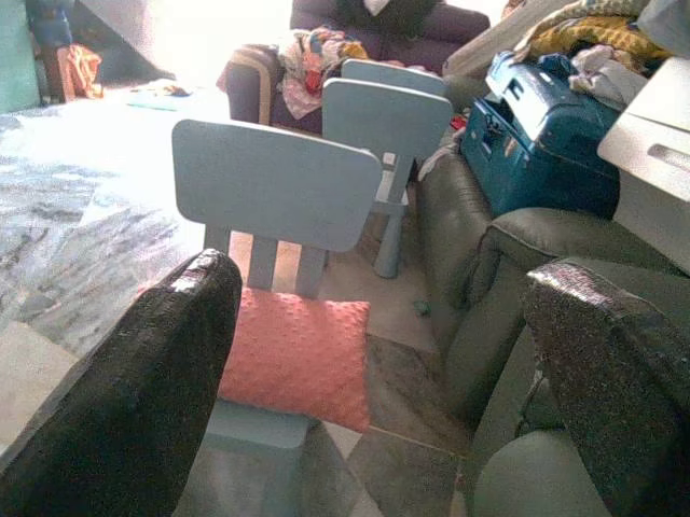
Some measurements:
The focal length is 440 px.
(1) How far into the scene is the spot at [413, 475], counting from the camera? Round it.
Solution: 94 cm, roughly.
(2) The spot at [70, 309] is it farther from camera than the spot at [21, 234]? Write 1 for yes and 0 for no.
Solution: 0
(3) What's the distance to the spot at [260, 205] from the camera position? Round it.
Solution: Roughly 77 cm.
